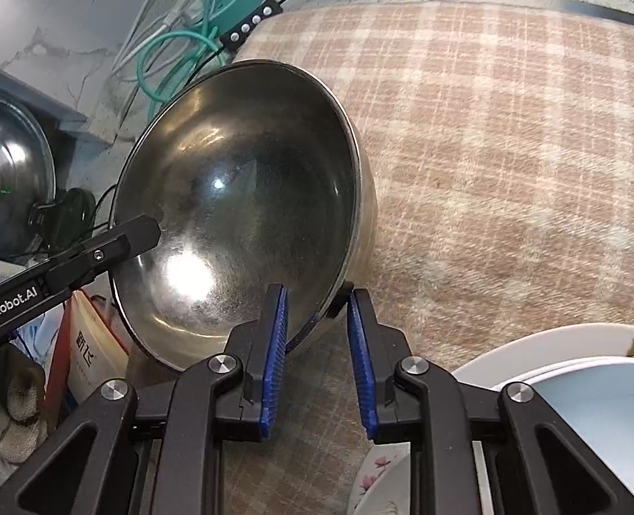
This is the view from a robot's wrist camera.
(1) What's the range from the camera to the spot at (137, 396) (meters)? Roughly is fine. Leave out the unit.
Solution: 0.07
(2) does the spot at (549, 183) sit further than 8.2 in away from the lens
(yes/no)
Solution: no
